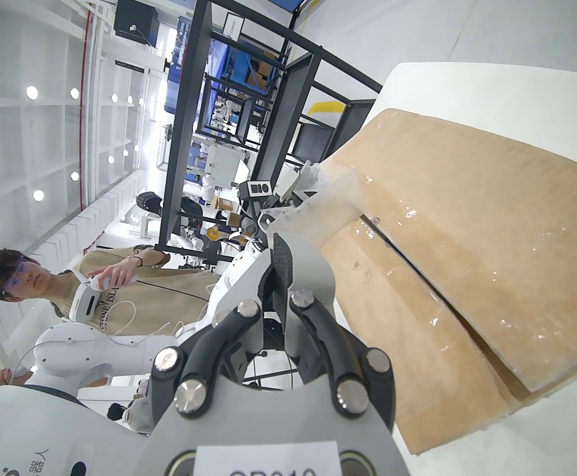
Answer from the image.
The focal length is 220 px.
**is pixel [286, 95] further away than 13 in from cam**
yes

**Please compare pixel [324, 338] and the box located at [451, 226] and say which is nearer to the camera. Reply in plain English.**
Pixel [324, 338] is closer to the camera.

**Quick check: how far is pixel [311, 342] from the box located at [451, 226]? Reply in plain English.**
About 7.0 in apart.

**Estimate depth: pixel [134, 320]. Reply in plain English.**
Close to 31.2 in.

